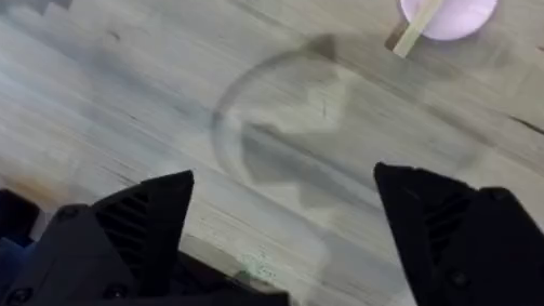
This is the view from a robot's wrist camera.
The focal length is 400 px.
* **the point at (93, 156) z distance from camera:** 16 inches.
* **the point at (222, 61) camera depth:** 14 inches.
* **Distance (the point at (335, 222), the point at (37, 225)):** 12 inches.
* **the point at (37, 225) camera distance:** 17 inches.
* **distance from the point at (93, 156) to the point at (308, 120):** 8 inches.
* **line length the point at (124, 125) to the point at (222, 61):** 5 inches.
